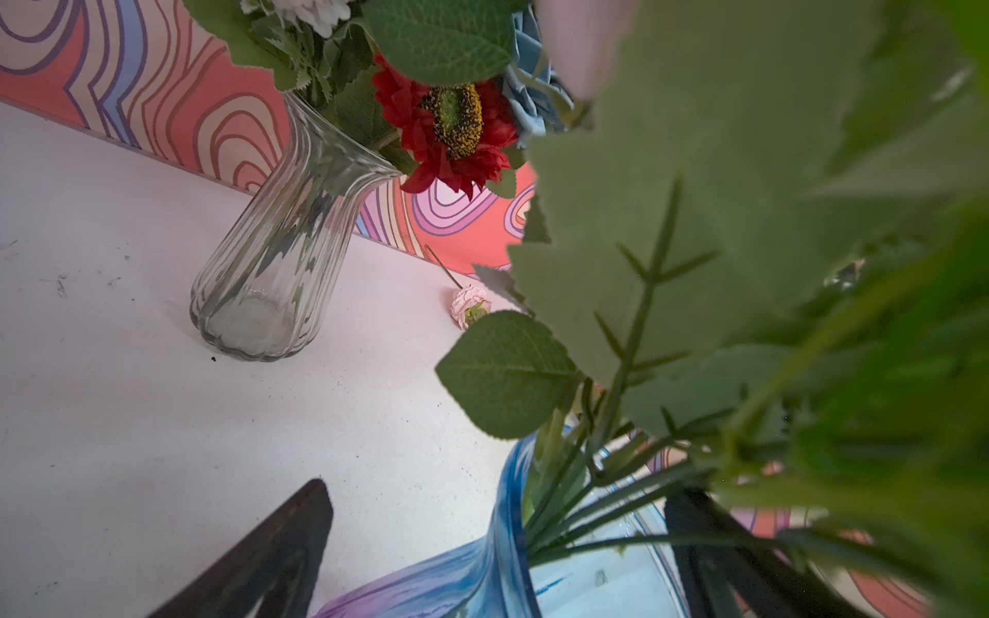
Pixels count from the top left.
Query: Where do I need to move, side to side and up and down, to be pointing at the red sunflower? Answer in a sentence.
Result: Aiming the tool tip at the red sunflower without moving forward requires 0.023 meters left and 0.085 meters up.
Query: tcp to the vase seen at (262, 286) along the approach axis, how far
Answer in a sentence.
Result: Along where the gripper points, the separation between its tips and the vase seen at (262, 286) is 0.192 meters.
Query: Should the TCP slide left or right to align with the vase seen at (262, 286)? Answer in a sentence.
Result: Measured against the claw, the vase seen at (262, 286) lies left.
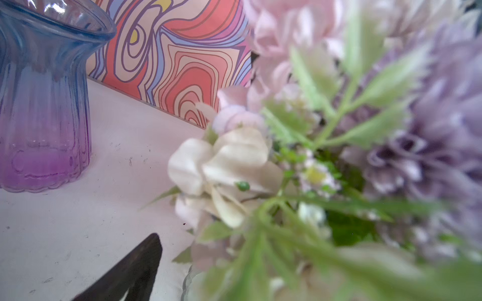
Query: Where do I need to move, side to side and up and down, to be pointing at the vase seen at (52, 32)? Answer in a sentence.
Result: Aiming the tool tip at the vase seen at (52, 32) without moving forward requires 0.146 meters left and 0.104 meters up.
Query: tcp to the vase seen at (52, 32) along the approach axis, how far
Answer in a sentence.
Result: Along where the gripper points, the separation between its tips and the vase seen at (52, 32) is 0.092 meters.
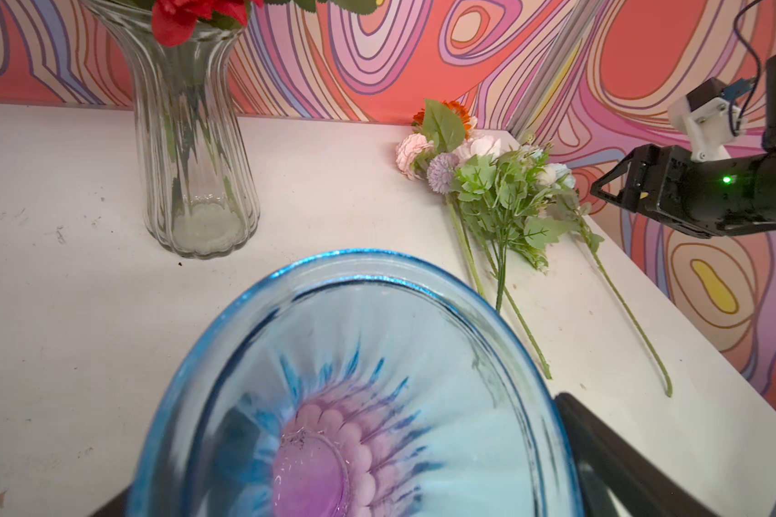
Query: tcp to the vase seen at (201, 198) along the approach axis, how far
Answer in a sentence.
Result: Along where the gripper points, the separation between its tips and the vase seen at (201, 198) is 0.200 meters.
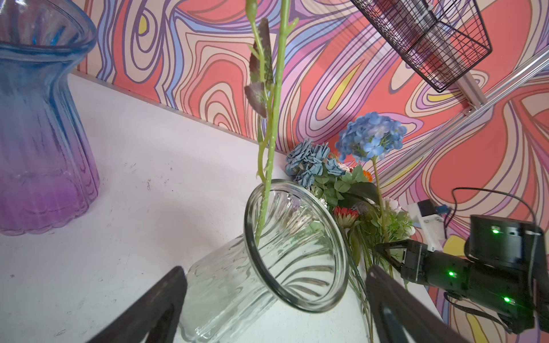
Query: tcp to the vase seen at (48, 33) along the approach axis, how far
Answer in a sentence.
Result: Along where the gripper points, the separation between its tips and the vase seen at (48, 33) is 0.122 meters.
